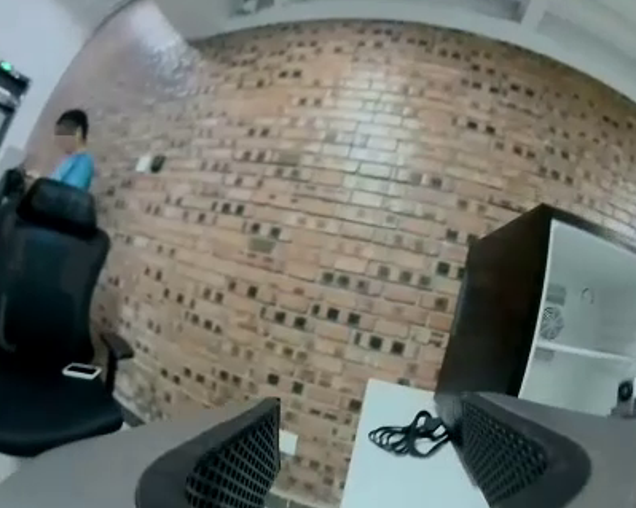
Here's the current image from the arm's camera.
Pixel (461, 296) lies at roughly 0.580 meters from the camera.
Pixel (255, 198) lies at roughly 1.027 meters from the camera.
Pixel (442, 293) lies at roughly 0.746 meters from the camera.
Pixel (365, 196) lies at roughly 0.889 meters from the camera.
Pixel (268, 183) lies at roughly 1.021 meters from the camera.
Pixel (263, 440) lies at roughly 0.072 meters from the camera.
